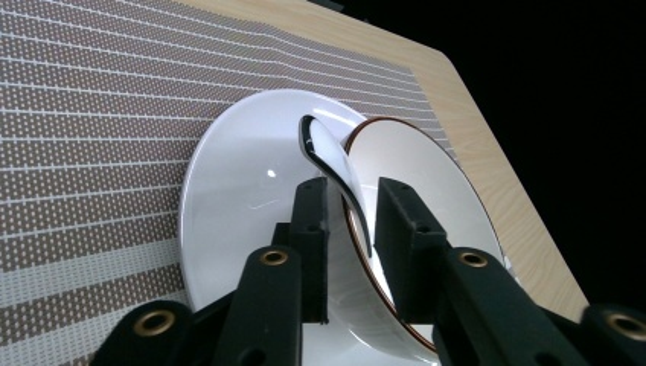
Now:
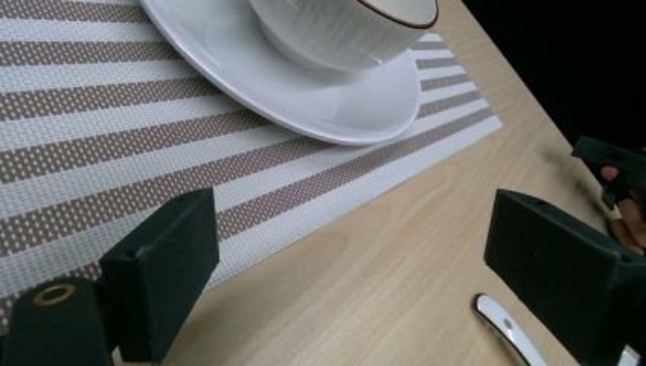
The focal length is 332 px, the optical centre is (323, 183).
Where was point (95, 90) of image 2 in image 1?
out of view
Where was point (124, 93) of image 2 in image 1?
out of view
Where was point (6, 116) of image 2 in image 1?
out of view
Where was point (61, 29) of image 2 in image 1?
[89, 332]
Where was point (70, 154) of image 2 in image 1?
out of view
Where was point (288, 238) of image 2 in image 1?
out of view
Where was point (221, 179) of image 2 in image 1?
out of view
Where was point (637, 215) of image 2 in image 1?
out of view
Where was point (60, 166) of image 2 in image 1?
out of view
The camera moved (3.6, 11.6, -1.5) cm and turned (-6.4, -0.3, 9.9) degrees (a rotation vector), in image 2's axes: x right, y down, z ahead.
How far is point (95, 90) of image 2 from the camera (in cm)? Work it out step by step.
In image 1: out of view, so can't triangulate
Estimated depth ≈ 13.2 cm
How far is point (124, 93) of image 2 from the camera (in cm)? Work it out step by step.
In image 1: out of view, so can't triangulate
Estimated depth ≈ 13.8 cm
